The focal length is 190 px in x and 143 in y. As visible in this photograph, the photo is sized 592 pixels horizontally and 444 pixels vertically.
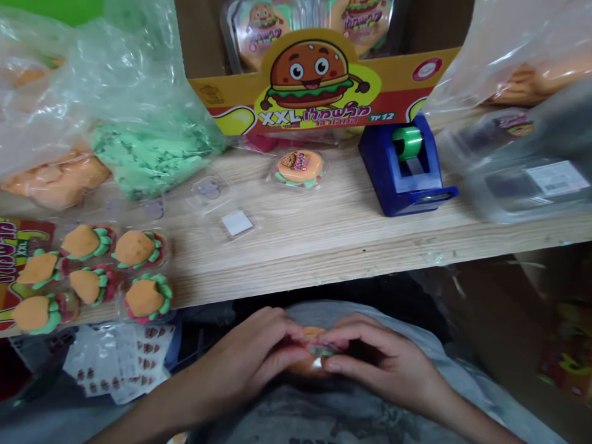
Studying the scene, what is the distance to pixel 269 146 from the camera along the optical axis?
30.3 cm

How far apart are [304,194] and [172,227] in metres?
0.224

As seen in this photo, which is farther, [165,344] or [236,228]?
[165,344]

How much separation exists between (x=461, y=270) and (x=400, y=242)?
20.08 inches

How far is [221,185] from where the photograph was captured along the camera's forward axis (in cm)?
30.8

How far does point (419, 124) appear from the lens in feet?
0.710

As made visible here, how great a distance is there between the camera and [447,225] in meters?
0.251

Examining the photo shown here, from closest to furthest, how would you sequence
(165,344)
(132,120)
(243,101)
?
(243,101) → (132,120) → (165,344)

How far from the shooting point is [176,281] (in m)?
0.285

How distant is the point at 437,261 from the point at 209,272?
0.302 m

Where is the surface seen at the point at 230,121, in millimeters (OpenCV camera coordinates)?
(-66, -132, 188)

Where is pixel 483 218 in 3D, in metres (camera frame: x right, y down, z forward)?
(0.224, -0.006, 0.241)

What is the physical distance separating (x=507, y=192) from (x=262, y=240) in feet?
0.968

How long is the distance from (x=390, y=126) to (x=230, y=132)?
0.178 metres

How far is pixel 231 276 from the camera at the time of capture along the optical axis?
274 millimetres

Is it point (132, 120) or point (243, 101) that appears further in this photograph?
point (132, 120)

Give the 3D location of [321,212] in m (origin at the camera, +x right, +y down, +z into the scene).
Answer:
(0.036, -0.018, 0.278)

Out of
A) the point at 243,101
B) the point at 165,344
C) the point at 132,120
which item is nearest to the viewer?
the point at 243,101

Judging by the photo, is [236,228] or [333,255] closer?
[333,255]

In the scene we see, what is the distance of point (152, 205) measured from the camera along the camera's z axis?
1.031 feet

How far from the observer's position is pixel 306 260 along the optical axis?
263 mm

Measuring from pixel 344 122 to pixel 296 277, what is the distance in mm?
243

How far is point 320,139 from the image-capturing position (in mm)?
265
